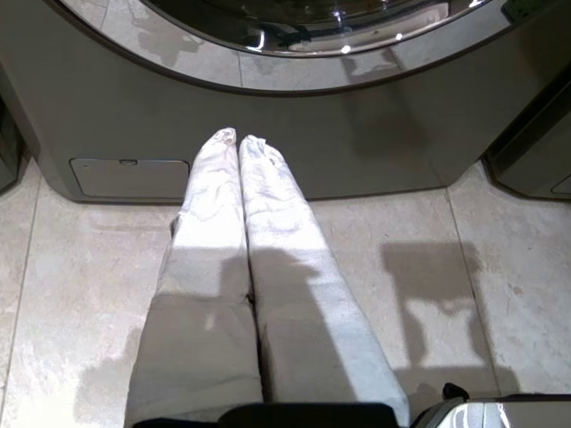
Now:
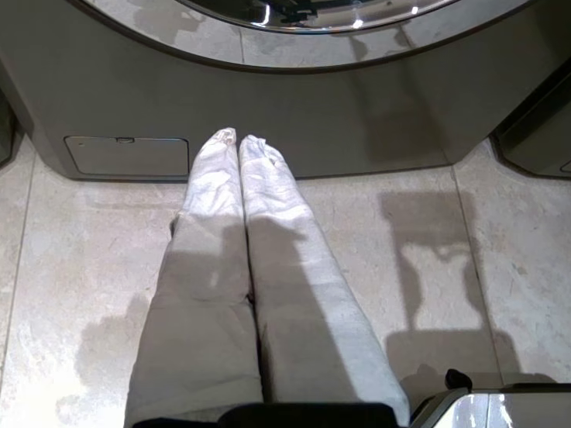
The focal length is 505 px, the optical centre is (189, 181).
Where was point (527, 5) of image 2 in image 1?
[509, 29]
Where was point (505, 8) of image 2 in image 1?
[488, 33]
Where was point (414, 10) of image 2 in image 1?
[398, 36]
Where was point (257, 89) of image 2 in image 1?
[255, 112]
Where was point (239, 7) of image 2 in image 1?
[237, 34]
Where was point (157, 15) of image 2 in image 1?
[160, 41]
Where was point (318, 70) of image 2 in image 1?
[312, 94]
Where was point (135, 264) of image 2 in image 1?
[137, 285]
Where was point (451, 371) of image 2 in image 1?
[448, 385]
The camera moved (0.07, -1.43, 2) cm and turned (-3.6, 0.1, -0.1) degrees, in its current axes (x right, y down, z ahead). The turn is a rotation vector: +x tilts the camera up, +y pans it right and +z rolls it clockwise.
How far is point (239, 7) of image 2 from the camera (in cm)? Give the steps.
Same point in image 1: (237, 34)
Lens distortion: small
Without the rotation = (237, 34) rotated by (3.6, -0.1, 0.1) degrees = (237, -1)
Parallax in y = -1 - 7 = -8 px, too small to triangulate
Depth ≈ 42.9 cm
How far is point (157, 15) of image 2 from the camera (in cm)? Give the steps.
Same point in image 1: (160, 41)
Lens distortion: small
Without the rotation = (160, 41) rotated by (3.6, -0.1, 0.1) degrees = (159, 6)
Parallax in y = 6 - 15 = -9 px, too small to triangulate
Depth ≈ 42.6 cm
